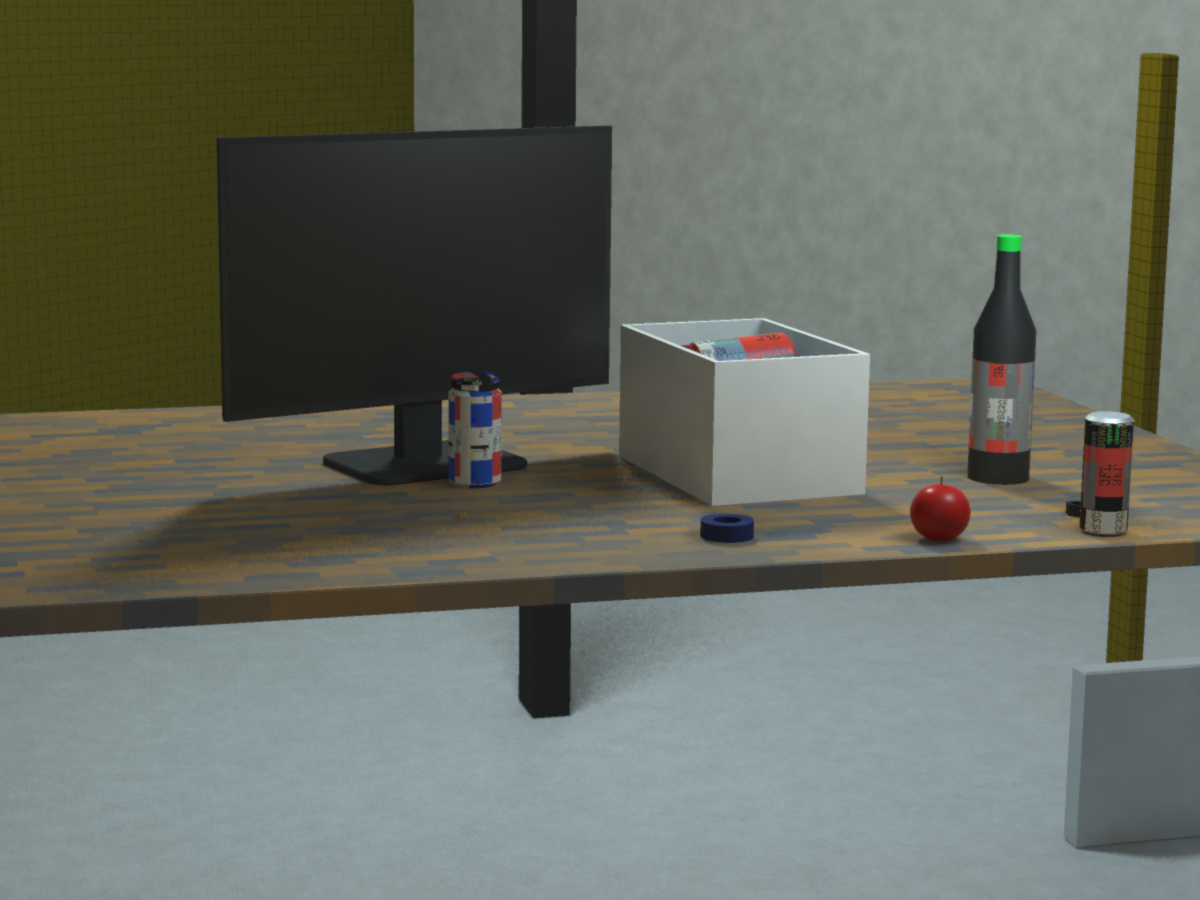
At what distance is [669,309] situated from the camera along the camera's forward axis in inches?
280.45

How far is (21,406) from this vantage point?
253.36 inches

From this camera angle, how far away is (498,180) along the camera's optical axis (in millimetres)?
2955

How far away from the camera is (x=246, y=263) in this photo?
279.2 centimetres

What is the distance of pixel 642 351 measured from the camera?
116.06 inches

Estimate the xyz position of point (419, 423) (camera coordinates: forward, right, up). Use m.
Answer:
(2.967, -0.226, 0.033)

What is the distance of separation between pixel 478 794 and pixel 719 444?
64.72 inches

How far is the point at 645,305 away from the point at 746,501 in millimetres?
4415

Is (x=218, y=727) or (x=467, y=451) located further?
(x=218, y=727)

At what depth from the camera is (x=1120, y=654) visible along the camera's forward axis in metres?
4.795

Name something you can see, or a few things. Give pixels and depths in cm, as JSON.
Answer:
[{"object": "bottle", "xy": [1002, 377], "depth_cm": 287.7}]

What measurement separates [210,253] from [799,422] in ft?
14.441

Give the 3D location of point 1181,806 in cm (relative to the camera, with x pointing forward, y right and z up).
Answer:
(404.8, 99.3, -60.9)

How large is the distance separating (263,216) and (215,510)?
355 mm

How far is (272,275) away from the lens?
2.813 metres

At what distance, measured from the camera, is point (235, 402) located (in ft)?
9.239

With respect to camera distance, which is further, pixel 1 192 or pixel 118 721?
pixel 1 192

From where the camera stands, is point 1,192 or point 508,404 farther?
point 1,192
